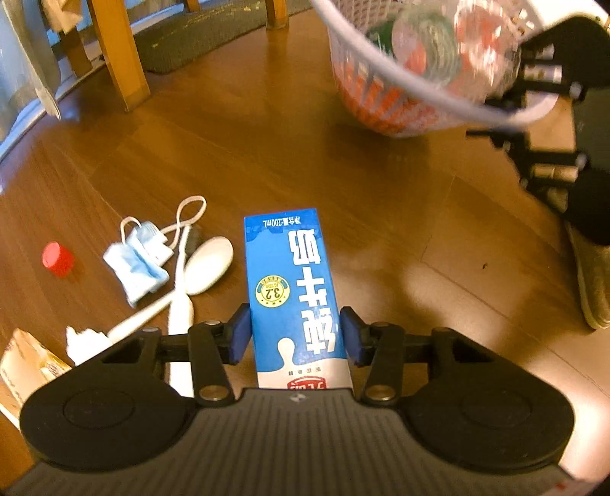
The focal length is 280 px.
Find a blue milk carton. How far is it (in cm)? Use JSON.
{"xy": [295, 293], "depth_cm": 14.4}
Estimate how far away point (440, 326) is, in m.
0.235
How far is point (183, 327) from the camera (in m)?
0.219
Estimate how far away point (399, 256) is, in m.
0.268
